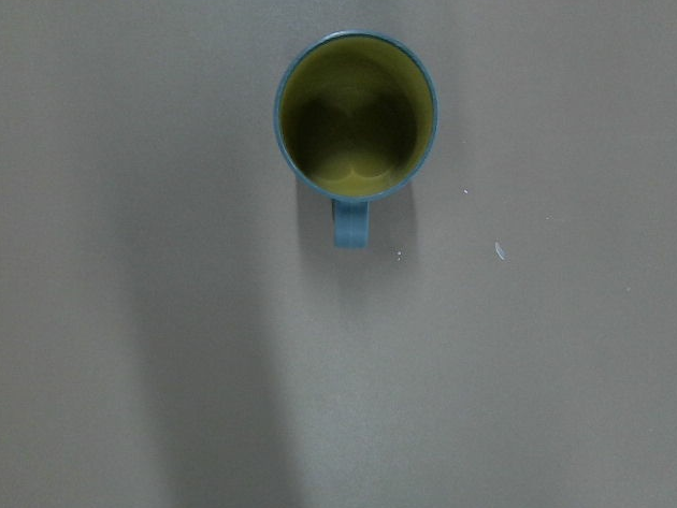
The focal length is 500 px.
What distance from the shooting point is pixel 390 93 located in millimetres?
320

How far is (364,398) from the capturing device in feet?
1.172

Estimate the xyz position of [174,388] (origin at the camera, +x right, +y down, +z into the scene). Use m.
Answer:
(-0.117, 0.096, 0.355)

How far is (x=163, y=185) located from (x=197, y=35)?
10.4 centimetres

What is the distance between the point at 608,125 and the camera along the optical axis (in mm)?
345

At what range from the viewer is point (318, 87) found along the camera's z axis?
321mm

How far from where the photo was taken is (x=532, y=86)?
34.2 cm

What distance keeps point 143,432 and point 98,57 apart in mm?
263

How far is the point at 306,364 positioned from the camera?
0.355 m

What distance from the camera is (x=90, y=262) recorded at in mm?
347

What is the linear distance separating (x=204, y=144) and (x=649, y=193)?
313 mm

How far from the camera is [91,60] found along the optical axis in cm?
33.7

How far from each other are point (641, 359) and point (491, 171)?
0.573ft

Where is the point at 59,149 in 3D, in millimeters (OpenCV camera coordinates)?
(-192, -72, 341)

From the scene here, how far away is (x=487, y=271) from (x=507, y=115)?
4.30 inches

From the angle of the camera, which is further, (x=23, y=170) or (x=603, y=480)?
(x=603, y=480)

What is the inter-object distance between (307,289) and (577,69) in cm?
24.1

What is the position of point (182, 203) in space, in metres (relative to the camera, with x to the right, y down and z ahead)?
(-0.109, -0.035, 0.345)

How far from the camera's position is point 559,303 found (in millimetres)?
354
